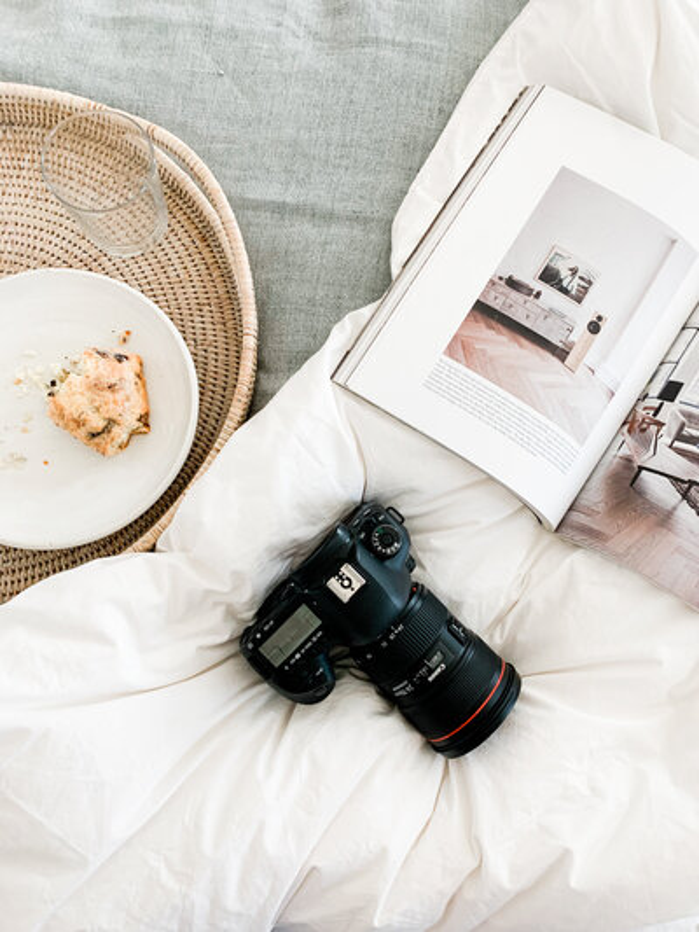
- the camera lens located at <441, 675> distance to camera: 94.8 cm
- the camera lens located at <441, 675>–the dslr camera located at <381, 635> distance: 5.2 cm
- camera range to the lens focus ring located at <404, 639>: 94.8 cm
- viewer distance to the red ring on lens located at <476, 710>: 93.9 cm
